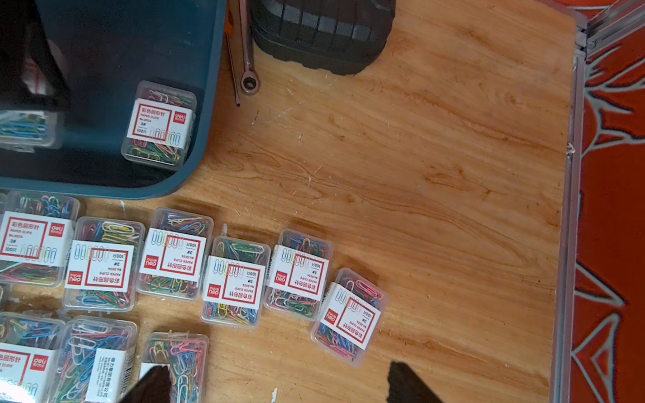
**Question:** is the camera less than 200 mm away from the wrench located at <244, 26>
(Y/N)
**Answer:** N

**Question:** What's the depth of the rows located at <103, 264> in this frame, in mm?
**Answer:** 220

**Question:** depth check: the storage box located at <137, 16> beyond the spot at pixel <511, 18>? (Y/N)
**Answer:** N

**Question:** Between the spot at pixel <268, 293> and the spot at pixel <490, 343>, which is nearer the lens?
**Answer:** spot at pixel <268, 293>

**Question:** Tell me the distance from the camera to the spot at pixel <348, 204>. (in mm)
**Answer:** 325

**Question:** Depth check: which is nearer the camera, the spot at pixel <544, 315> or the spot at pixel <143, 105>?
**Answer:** spot at pixel <143, 105>

